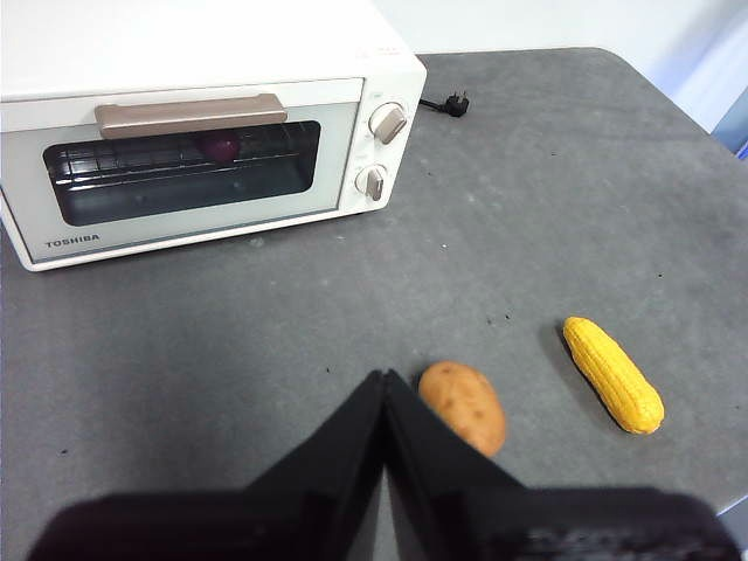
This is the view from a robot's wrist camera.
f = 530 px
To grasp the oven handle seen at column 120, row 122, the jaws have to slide left.
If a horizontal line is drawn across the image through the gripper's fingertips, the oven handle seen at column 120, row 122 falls above it.
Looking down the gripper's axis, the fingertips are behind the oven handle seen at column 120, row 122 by 278 mm.
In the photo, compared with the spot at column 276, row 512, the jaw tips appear higher.
